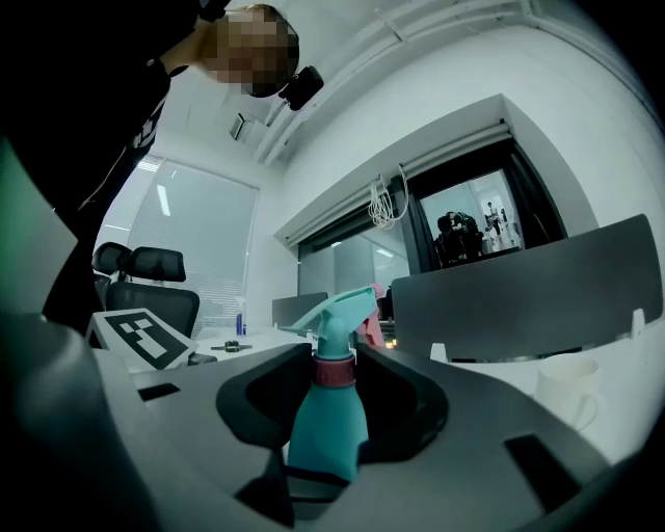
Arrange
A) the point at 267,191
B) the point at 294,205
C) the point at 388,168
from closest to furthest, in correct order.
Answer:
the point at 388,168 → the point at 294,205 → the point at 267,191

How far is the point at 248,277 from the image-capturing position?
1.497 meters

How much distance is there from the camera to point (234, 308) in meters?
1.364

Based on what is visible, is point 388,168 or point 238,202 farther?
point 238,202

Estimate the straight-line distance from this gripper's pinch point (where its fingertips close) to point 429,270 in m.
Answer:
0.837

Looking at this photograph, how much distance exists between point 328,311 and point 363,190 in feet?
3.620

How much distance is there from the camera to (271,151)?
1585 mm

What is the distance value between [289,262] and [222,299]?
817mm

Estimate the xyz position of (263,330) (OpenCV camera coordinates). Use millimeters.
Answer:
(-530, 470, 1089)

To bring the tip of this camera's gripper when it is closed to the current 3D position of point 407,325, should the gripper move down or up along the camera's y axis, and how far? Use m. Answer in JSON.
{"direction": "down", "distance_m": 0.113}

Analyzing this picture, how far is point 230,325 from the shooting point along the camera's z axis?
4.281ft

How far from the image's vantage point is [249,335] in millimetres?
903

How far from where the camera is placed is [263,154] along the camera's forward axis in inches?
64.32

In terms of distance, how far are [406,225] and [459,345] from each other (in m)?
0.706

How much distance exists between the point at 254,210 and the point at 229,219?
11.93 inches

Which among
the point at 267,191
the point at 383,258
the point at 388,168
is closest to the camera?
the point at 388,168

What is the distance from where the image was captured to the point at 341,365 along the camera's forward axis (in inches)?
3.92

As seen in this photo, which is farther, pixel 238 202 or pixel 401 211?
pixel 238 202

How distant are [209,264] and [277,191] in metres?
1.186

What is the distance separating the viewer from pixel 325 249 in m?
1.813

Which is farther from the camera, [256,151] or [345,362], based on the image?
[256,151]

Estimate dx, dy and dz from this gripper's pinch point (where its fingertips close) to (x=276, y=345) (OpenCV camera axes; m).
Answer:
(-0.263, 0.312, 0.577)

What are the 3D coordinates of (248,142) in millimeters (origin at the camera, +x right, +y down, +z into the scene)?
(-1108, -1645, 1591)

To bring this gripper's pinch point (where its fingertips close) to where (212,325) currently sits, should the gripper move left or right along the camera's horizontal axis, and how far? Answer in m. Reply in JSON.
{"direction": "left", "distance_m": 1.115}

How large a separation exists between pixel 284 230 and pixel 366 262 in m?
0.911

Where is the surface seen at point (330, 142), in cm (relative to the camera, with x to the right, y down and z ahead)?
(-2.5, -111.5, 118.1)

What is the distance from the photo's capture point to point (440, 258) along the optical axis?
92.5 cm
